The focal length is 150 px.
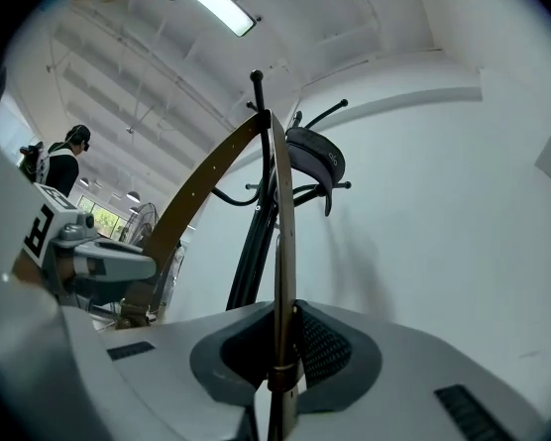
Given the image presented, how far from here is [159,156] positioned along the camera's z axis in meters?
3.58

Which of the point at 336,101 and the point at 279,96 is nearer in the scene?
the point at 336,101

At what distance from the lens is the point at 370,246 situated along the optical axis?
392mm

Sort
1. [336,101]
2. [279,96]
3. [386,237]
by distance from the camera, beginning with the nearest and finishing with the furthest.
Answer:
1. [386,237]
2. [336,101]
3. [279,96]

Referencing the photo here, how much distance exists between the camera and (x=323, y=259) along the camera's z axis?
47.2 centimetres

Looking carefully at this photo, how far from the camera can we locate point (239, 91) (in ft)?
5.96

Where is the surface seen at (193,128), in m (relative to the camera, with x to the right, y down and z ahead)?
(-1.857, -2.061, 2.891)

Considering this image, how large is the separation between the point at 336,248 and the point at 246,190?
781mm

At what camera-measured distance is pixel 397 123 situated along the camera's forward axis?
501 mm

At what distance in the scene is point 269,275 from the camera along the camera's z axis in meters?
0.58

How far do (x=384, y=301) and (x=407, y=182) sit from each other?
1.277 feet

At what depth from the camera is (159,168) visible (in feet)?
13.14

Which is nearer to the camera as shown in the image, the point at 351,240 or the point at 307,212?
the point at 351,240

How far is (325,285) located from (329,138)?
76.1 centimetres

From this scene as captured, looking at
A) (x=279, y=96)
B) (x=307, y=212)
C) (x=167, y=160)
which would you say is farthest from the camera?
(x=167, y=160)

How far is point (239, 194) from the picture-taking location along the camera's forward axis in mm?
1095

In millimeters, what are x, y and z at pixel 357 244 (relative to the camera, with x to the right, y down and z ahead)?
(254, 74, 422)

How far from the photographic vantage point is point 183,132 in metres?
2.82

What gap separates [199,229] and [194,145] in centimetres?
279.3

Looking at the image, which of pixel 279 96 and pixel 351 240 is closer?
pixel 351 240

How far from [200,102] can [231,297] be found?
114.08 inches

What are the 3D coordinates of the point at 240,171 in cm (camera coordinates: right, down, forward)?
(-32.1, -43.9, 131.7)

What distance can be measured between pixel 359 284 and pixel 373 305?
0.07 metres
